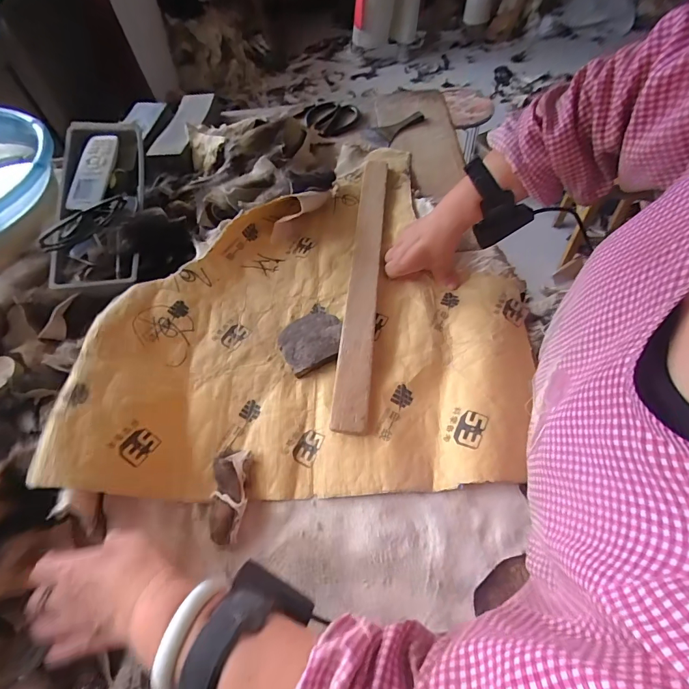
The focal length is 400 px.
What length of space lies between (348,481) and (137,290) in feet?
1.300

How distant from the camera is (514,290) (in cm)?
55.4

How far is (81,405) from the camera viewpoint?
1.461 ft

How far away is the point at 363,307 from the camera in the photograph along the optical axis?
1.768ft

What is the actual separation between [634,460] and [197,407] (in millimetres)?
443

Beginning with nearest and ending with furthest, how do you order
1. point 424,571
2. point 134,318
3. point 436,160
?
point 424,571, point 134,318, point 436,160

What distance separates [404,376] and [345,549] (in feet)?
0.673

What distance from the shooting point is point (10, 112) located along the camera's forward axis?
660 mm

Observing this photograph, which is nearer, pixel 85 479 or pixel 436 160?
pixel 85 479

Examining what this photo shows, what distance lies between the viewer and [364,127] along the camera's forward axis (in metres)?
0.832

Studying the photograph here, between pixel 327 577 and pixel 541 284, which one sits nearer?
pixel 327 577

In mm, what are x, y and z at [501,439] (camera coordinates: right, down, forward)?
(167, 102, 427)

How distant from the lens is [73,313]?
2.076 feet

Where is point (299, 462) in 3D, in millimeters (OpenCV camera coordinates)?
(-52, 136, 462)

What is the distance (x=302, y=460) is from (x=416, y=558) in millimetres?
158

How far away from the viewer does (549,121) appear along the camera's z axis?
0.394m

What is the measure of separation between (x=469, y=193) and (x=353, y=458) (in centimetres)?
33.9

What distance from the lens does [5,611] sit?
369 millimetres

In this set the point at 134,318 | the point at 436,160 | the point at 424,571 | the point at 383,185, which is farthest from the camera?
the point at 436,160

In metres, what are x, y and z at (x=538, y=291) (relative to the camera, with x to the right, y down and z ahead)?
(0.827, -0.226, 1.698)

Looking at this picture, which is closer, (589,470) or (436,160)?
(589,470)

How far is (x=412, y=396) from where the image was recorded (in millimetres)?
486

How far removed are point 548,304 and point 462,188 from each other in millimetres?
1400
